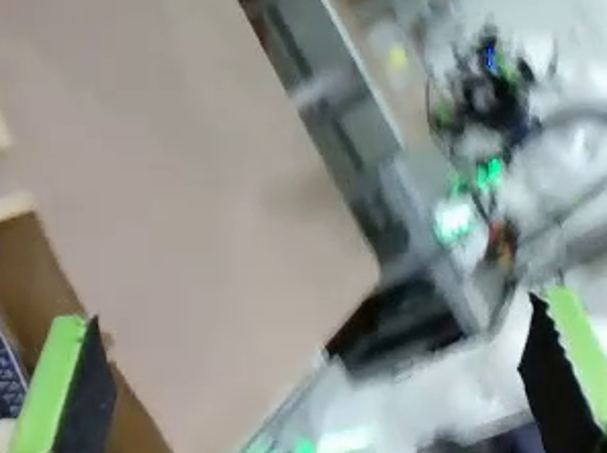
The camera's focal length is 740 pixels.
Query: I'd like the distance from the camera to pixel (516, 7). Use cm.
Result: It's roughly 312.4 centimetres from the lens.
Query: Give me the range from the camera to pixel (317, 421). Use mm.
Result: Approximately 1066 millimetres.
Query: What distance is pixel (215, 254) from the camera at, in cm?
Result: The depth is 82.9 centimetres.
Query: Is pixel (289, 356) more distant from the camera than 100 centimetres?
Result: No
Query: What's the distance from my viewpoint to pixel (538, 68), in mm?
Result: 970 millimetres from the camera.
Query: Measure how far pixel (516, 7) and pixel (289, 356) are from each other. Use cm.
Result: I'd say 270.2 centimetres.
